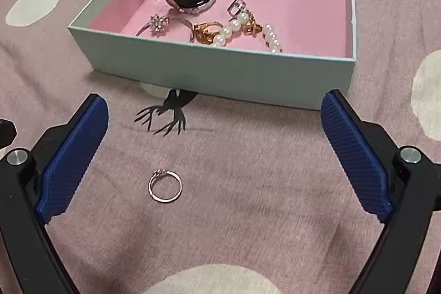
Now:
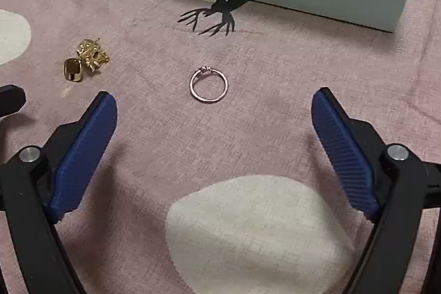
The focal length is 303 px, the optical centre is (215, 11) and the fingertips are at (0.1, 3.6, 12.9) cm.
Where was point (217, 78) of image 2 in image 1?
[172, 179]
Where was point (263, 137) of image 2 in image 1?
[216, 230]
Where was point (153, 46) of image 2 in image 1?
[114, 148]
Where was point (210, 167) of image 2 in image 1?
[172, 259]
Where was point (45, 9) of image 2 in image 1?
[15, 110]
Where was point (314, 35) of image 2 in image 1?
[261, 126]
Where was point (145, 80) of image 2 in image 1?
[111, 182]
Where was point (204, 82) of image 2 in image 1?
[161, 183]
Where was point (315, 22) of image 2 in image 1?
[262, 112]
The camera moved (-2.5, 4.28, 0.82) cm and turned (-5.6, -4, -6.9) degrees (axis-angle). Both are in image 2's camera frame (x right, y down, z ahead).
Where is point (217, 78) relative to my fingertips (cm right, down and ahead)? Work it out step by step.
In image 1: (172, 179)
Lens distortion: too large to triangulate
Depth: about 15.6 cm
Right of the camera = (x - centre x) * depth / focal length = (217 - 215) * 15.6 / 303 = 0.1 cm
Down from the camera = (y - centre y) * depth / focal length = (78 - 11) * 15.6 / 303 = 3.4 cm
Offset = (right, down, depth) - fingertips = (0.1, 3.4, 15.6) - (0.1, 3.6, 12.9) = (0.0, -0.2, 2.7) cm
If I closed now, would that point be between the fingertips? no
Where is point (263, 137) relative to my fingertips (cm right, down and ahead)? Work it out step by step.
In image 1: (216, 230)
Lens distortion: too large to triangulate
Depth: about 12.8 cm
Right of the camera: about 2.2 cm
Down from the camera: about 5.7 cm
Offset = (right, down, depth) - fingertips = (2.2, 5.7, 12.8) - (0.1, 3.6, 12.9) = (2.1, 2.1, -0.1) cm
If I closed now, would that point be between the fingertips? no
